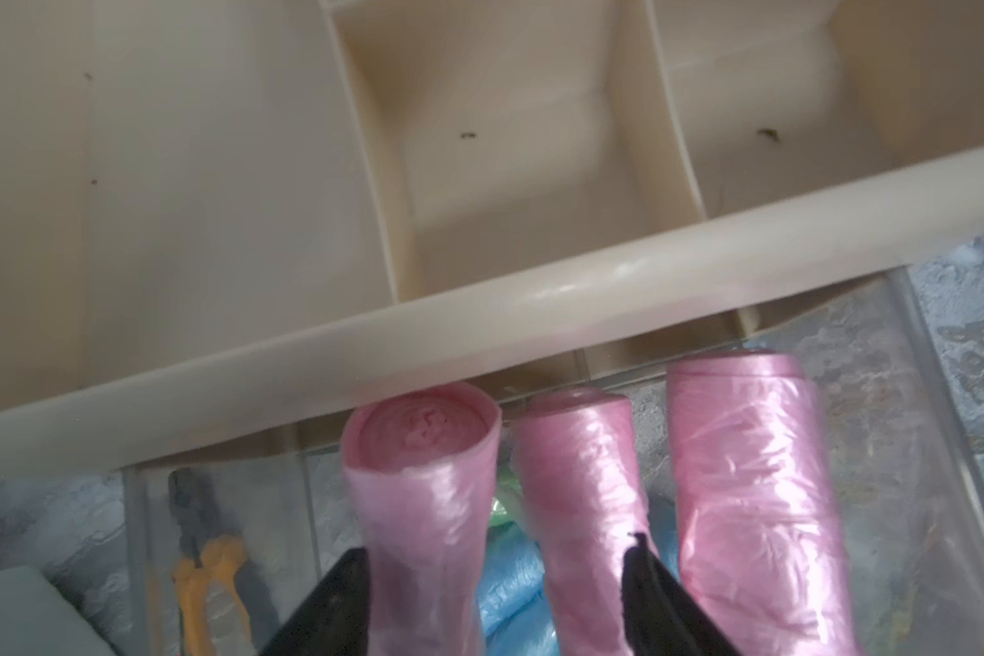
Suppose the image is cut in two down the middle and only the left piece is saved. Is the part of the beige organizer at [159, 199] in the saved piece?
yes
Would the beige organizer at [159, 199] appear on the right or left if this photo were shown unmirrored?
left
